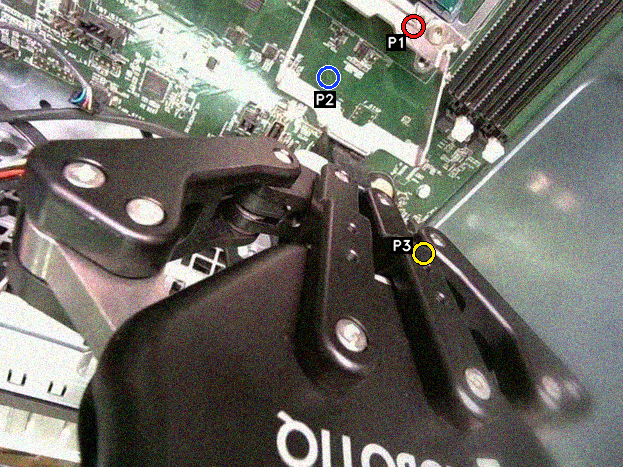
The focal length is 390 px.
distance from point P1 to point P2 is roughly 0.041 m
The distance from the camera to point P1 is 0.160 m.
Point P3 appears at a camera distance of 0.109 m.
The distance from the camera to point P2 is 0.178 m.
